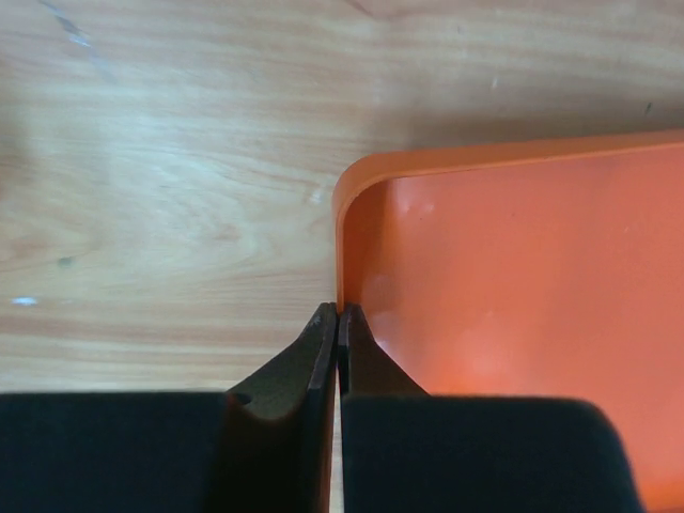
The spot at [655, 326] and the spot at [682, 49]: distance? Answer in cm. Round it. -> about 10 centimetres
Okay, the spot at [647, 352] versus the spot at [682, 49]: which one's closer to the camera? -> the spot at [682, 49]
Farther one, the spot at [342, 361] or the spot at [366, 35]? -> the spot at [366, 35]
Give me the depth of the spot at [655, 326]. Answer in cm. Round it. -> about 18 centimetres
